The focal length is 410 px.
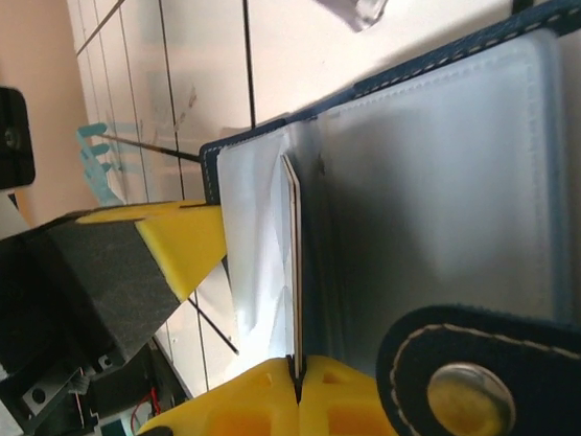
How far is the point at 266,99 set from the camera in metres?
0.14

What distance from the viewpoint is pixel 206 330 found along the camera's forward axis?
0.862 ft

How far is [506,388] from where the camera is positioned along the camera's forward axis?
1.76 inches

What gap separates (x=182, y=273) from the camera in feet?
0.51

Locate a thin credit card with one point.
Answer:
(297, 270)

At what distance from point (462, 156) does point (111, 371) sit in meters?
0.16

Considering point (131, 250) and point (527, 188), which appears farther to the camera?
point (131, 250)

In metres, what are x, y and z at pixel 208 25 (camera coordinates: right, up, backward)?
(-0.034, 0.080, -0.174)

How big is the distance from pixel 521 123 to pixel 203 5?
0.15 meters

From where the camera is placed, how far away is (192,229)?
0.16 meters

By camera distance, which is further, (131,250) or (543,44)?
(131,250)

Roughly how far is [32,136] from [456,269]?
67.2 centimetres

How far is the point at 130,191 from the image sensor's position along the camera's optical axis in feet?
1.32

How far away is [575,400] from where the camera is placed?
4.0cm

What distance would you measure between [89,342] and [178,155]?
4.61 inches

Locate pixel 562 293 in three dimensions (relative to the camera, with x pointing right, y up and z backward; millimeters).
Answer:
(43, -12, -64)

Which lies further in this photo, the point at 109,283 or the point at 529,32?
the point at 109,283

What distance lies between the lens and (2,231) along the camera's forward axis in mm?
169

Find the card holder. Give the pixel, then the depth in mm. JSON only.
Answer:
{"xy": [447, 194], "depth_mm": 78}
